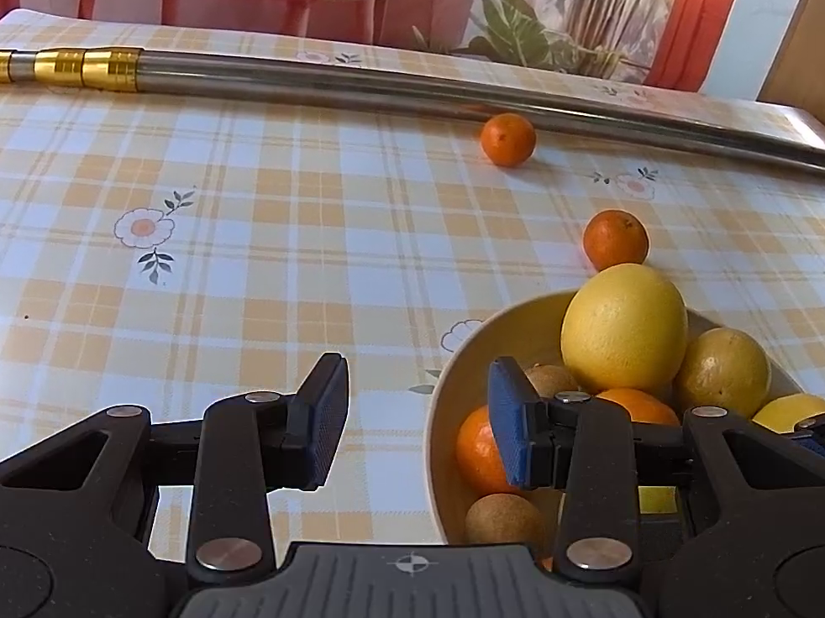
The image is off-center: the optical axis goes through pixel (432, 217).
Query: Could you estimate the x, y, z coordinates of the tangerine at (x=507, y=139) relative to the camera? I'd like them in inches, and the axes are x right, y down, z forward.
Result: (2.3, -2.0, 15.6)
Query: Using the camera axes x right, y down, z forward, what are the x, y, z coordinates of the large yellow citrus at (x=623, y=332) in inches?
Result: (3.2, 1.7, 9.3)
